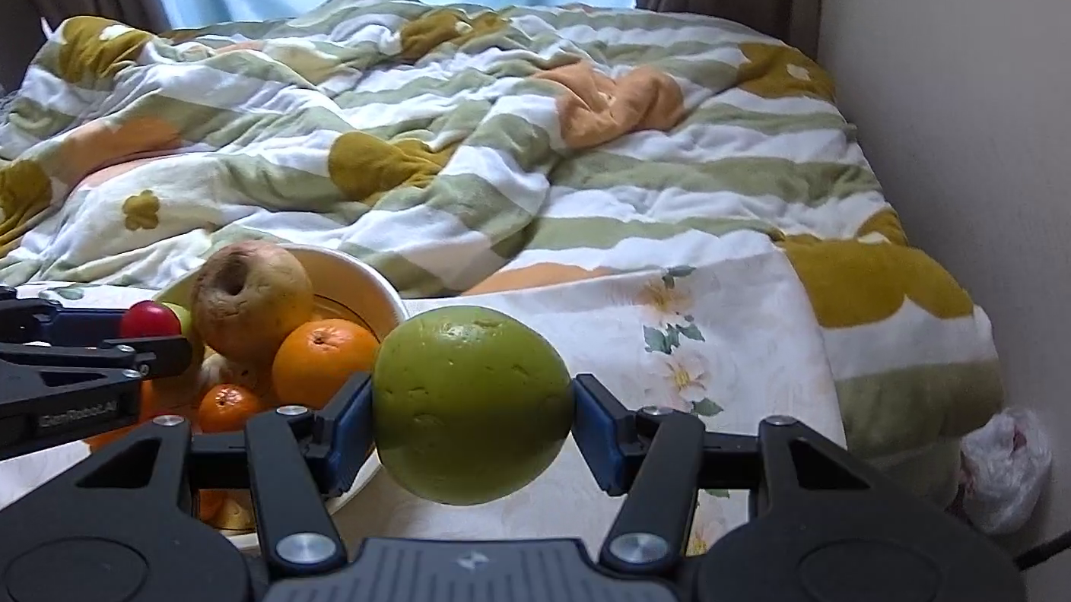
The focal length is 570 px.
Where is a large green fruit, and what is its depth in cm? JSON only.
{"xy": [472, 394], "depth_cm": 11.6}
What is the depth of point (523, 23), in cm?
101.7
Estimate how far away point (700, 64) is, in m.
0.83
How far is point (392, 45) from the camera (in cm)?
102.1
